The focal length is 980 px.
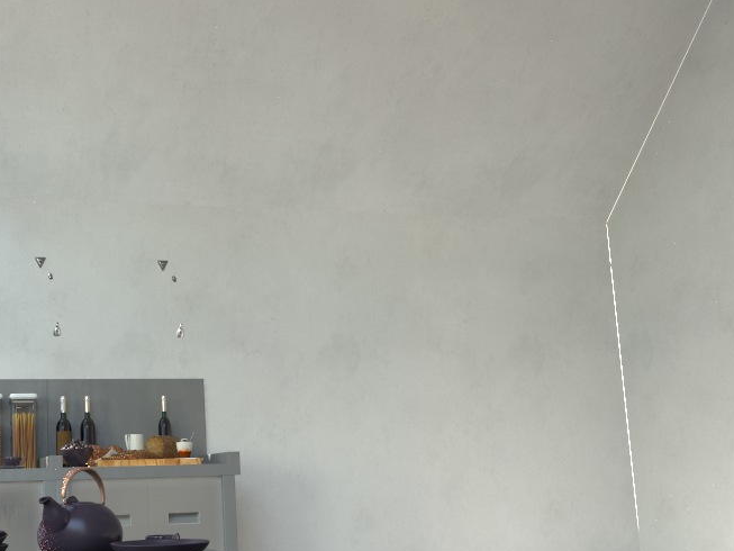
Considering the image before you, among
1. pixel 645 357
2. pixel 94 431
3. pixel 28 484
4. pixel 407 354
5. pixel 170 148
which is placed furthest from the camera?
pixel 645 357

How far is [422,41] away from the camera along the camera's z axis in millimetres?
4849

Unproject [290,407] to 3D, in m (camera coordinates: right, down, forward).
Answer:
(-0.39, 0.66, 4.93)

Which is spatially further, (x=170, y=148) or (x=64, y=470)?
(x=170, y=148)

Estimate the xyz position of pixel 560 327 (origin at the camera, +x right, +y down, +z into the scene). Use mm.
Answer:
(1040, 294, 5664)

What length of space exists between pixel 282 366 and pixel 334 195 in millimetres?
941

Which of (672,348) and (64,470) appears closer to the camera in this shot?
(64,470)

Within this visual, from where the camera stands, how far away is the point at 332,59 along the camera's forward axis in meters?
4.74

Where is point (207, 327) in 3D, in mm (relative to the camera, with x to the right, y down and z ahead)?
(-790, 258, 4839)

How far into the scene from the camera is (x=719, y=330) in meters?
5.13

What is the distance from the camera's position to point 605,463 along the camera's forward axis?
220 inches

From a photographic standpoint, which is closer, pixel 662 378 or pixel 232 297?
pixel 232 297

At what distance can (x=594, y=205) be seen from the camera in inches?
229

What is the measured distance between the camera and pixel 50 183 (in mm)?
4600

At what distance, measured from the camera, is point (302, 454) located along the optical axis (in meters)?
4.90

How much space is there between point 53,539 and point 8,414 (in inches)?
91.9

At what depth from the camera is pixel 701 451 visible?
5.20m

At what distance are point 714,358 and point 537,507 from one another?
1155 millimetres

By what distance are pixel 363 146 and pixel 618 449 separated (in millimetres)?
2180

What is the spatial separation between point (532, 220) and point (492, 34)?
3.91ft

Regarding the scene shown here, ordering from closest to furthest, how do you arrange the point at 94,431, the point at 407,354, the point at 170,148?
the point at 94,431, the point at 170,148, the point at 407,354

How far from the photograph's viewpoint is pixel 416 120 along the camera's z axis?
510 cm

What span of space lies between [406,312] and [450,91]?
1.14 metres
